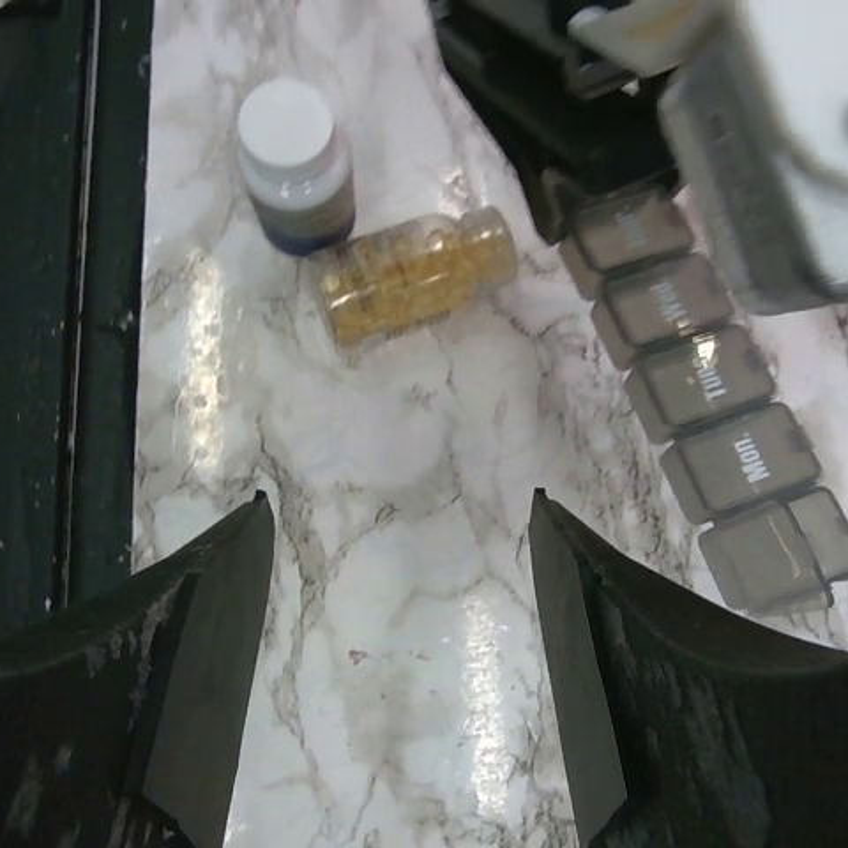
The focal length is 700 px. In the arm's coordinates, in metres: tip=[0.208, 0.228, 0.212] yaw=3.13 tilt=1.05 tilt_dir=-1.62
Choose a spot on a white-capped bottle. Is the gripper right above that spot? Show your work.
White-capped bottle: pixel (295, 168)
Spot straight below the gripper: (387, 539)
Offset right in the image: about -0.039 m
Offset up in the image: about 0.146 m
Image right, in the arm's axes = (cos(yaw), sin(yaw)) = (cos(3.13), sin(3.13)) = (-1.000, 0.012)
Image up, in the arm's axes = (-sin(yaw), cos(yaw)) = (-0.012, -1.000)
Move = offset right * image right + offset up * image up = -0.039 * (-1.000, 0.012) + 0.146 * (-0.012, -1.000) = (0.037, -0.146) m
New position = tip + move = (0.208, 0.228) + (0.037, -0.146) = (0.245, 0.082) m
Distance to move = sqrt(0.037^2 + (-0.146)^2) = 0.151 m
Lined up (within 0.02 m)? 0.151 >= 0.02, so no
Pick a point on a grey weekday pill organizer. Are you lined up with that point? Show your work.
Grey weekday pill organizer: pixel (739, 463)
Spot straight below the gripper: (387, 539)
Offset right in the image: about 0.109 m
Offset up in the image: about 0.020 m
Image right, in the arm's axes = (cos(yaw), sin(yaw)) = (cos(3.13), sin(3.13)) = (-1.000, 0.012)
Image up, in the arm's axes = (-sin(yaw), cos(yaw)) = (-0.012, -1.000)
Move = offset right * image right + offset up * image up = 0.109 * (-1.000, 0.012) + 0.020 * (-0.012, -1.000) = (-0.109, -0.019) m
New position = tip + move = (0.208, 0.228) + (-0.109, -0.019) = (0.099, 0.209) m
Distance to move = sqrt((-0.109)^2 + (-0.019)^2) = 0.111 m
Lined up (within 0.02 m)? 0.111 >= 0.02, so no
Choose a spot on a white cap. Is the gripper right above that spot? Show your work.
White cap: pixel (285, 124)
Spot straight below the gripper: (387, 539)
Offset right in the image: about -0.043 m
Offset up in the image: about 0.164 m
Image right, in the arm's axes = (cos(yaw), sin(yaw)) = (cos(3.13), sin(3.13)) = (-1.000, 0.012)
Image up, in the arm's axes = (-sin(yaw), cos(yaw)) = (-0.012, -1.000)
Move = offset right * image right + offset up * image up = -0.043 * (-1.000, 0.012) + 0.164 * (-0.012, -1.000) = (0.041, -0.165) m
New position = tip + move = (0.208, 0.228) + (0.041, -0.165) = (0.249, 0.063) m
Distance to move = sqrt(0.041^2 + (-0.165)^2) = 0.170 m
Lined up (within 0.02 m)? 0.170 >= 0.02, so no
